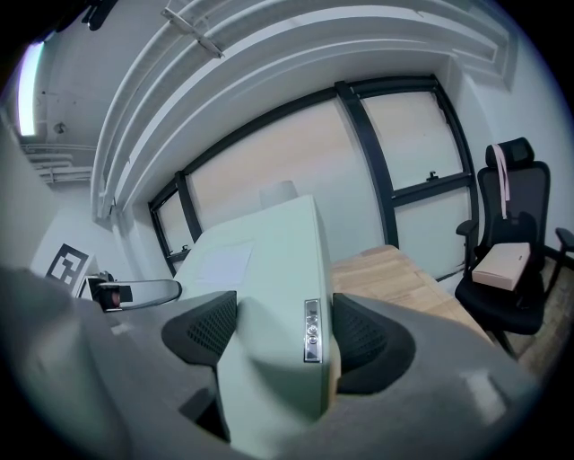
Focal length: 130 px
Quick one: depth of the surface at (329, 150)? Reply in plain English.
Its depth is about 0.810 meters.
Does the surface at (186, 153) lie farther from the camera than the surface at (193, 223)?
No.
i need the depth for the surface at (290, 163)
Reply in plain English.
0.903 meters.
Where along the depth axis is the surface at (366, 196), counting from the camera? Reply in plain English.
It's 0.809 meters away.
which one is more distant the surface at (198, 192) or the surface at (262, 175)
Reply in plain English.
That's the surface at (198, 192).
how far away is the surface at (198, 192) from the surface at (193, 223)
Reply in plain English.
0.315 meters
